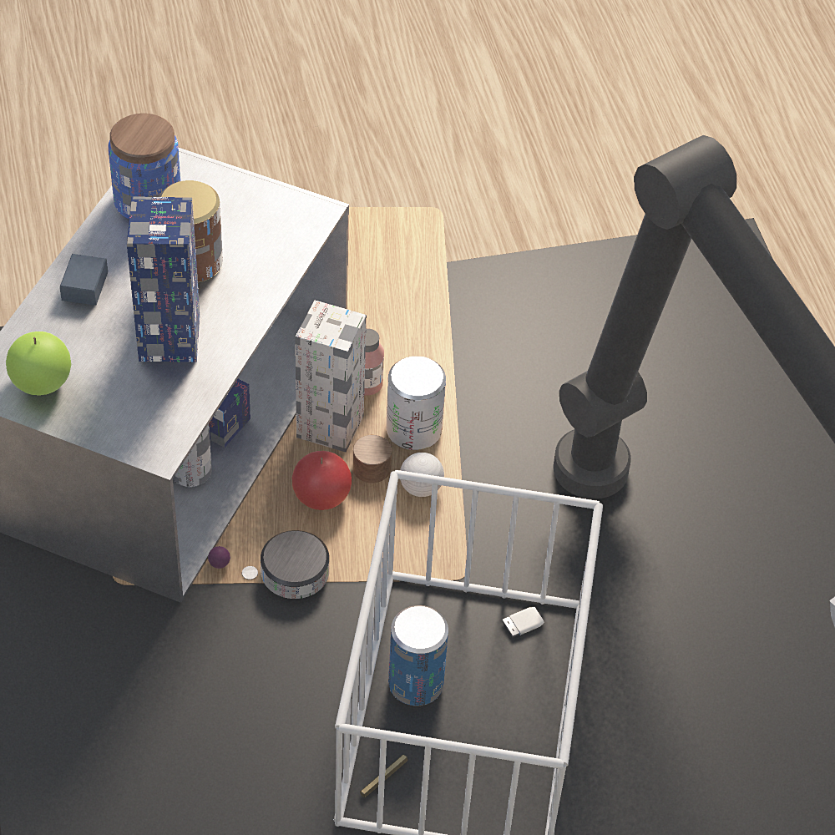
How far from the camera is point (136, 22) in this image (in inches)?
178.05

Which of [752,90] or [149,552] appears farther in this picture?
[752,90]

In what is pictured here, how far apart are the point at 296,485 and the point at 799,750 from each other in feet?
2.27

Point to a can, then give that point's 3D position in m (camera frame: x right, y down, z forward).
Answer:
(415, 402), at (-0.003, -0.018, 2.597)

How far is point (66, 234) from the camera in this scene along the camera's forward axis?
13.468 ft

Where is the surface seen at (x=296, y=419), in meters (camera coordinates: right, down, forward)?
(-0.156, 0.003, 2.653)

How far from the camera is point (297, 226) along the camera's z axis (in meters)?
2.58

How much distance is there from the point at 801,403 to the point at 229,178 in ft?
2.69

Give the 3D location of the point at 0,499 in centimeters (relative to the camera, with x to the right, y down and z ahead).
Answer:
(-51.0, 10.1, 250.9)

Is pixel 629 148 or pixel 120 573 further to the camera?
pixel 629 148

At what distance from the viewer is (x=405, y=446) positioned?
266.8 cm

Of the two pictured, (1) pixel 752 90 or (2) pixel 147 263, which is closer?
(2) pixel 147 263

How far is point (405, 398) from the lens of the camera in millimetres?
2595

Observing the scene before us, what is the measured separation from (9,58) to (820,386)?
9.090 ft

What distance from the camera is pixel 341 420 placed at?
2.62m

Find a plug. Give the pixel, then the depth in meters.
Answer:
[523, 621], 2.502 meters

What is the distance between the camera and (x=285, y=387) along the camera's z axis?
8.955ft

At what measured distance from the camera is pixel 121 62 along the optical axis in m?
4.44

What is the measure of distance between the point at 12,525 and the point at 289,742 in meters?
0.45
